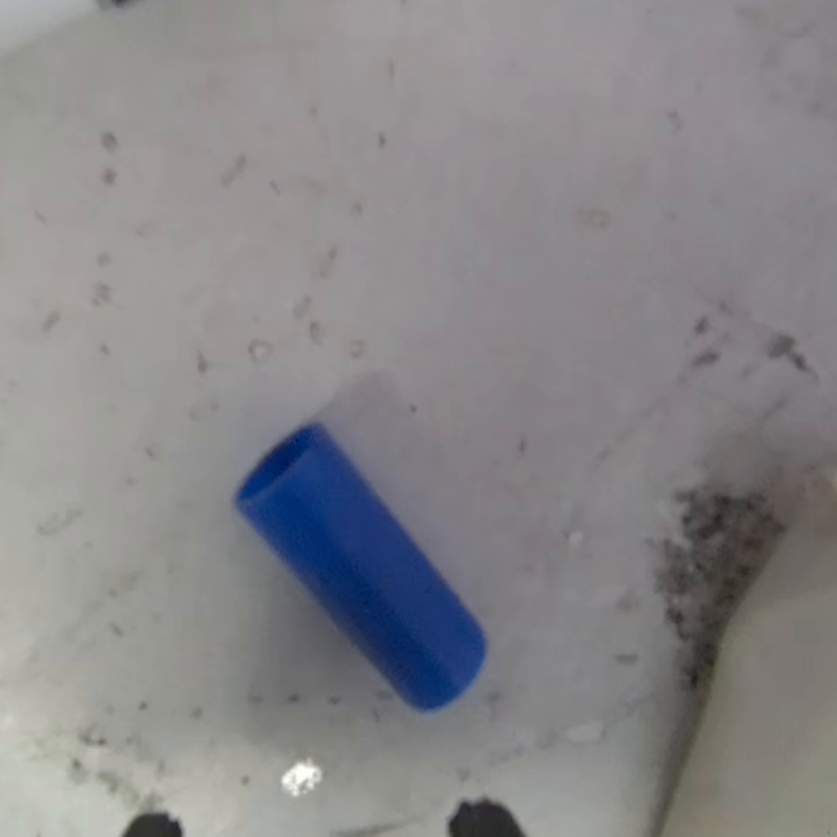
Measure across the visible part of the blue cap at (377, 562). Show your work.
Actual size ≈ 1.3 cm
Opposite edges: (323, 605), (410, 536)
Size in pixels = √((410 - 323)² + (605 - 536)²) = 111 px
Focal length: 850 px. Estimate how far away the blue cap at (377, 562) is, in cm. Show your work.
Depth = focal length · actual size / size in pixels = 850 · 1.3 / 111 = 10.0 cm
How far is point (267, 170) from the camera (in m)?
0.102
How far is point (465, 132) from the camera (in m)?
0.104
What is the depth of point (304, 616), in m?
0.112
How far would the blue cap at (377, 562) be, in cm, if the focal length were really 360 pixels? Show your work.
Depth = focal length · actual size / size in pixels = 360 · 1.3 / 111 = 4.2 cm
